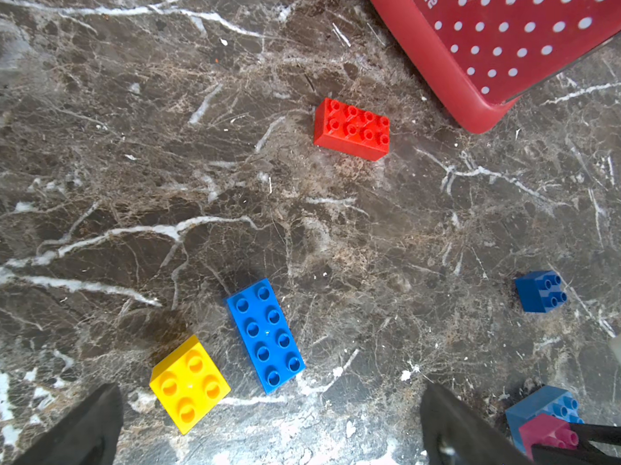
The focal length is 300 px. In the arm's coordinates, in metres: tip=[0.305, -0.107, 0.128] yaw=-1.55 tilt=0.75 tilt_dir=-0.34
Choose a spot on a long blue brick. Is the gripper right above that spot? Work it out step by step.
Long blue brick: at (266, 334)
Where the gripper would land: (216, 348)
Gap right in the picture ≈ 0.029 m
Gap up in the picture ≈ 0.010 m
Picture right, in the arm's axes = (cos(yaw), sin(yaw)) = (cos(-1.55), sin(-1.55)) = (0.021, -1.000)
Picture up, in the arm's axes = (-sin(yaw), cos(yaw)) = (1.000, 0.021)
Move = gap right · picture right + gap up · picture up = 0.029 · (0.021, -1.000) + 0.010 · (1.000, 0.021) = (0.011, -0.029) m
New position = tip + move = (0.305, -0.107) + (0.011, -0.029) = (0.316, -0.136) m
Length of the move = √(0.011² + (-0.029)²) = 0.031 m
Lined up (within 0.02 m)? 0.031 ≥ 0.02, so no
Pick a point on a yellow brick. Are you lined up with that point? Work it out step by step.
Yellow brick: at (190, 383)
Where the gripper would land: (216, 348)
Gap right in the picture ≈ -0.020 m
Gap up in the picture ≈ -0.011 m
Picture right, in the arm's axes = (cos(yaw), sin(yaw)) = (cos(-1.55), sin(-1.55)) = (0.021, -1.000)
Picture up, in the arm's axes = (-sin(yaw), cos(yaw)) = (1.000, 0.021)
Move = gap right · picture right + gap up · picture up = -0.020 · (0.021, -1.000) + (-0.011) · (1.000, 0.021) = (-0.011, 0.020) m
New position = tip + move = (0.305, -0.107) + (-0.011, 0.020) = (0.294, -0.087) m
Length of the move = √((-0.011)² + 0.020²) = 0.023 m
Lined up (within 0.02 m)? 0.023 ≥ 0.02, so no
